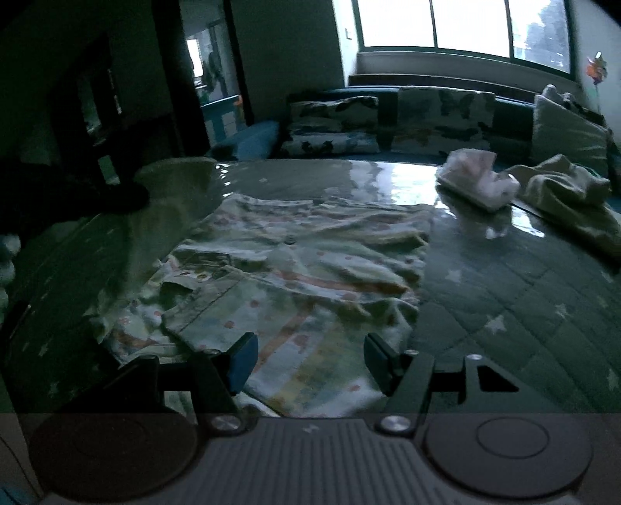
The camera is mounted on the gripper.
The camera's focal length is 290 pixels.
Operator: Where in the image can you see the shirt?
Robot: (294, 280)
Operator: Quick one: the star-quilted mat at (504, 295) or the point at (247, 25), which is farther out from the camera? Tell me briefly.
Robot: The point at (247, 25), by depth.
